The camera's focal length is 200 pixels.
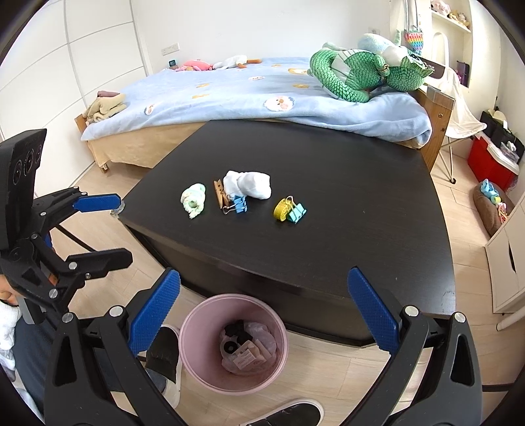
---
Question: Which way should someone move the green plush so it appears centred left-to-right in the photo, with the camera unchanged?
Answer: left

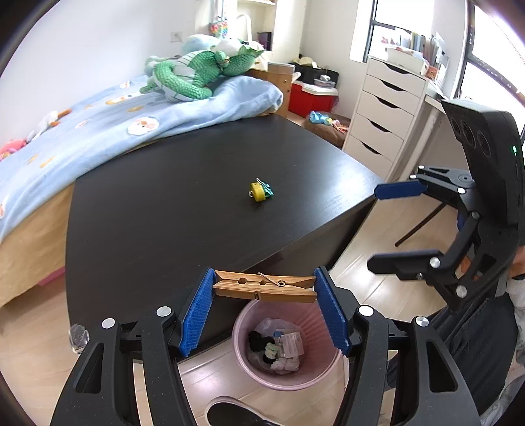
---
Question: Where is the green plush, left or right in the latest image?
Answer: left

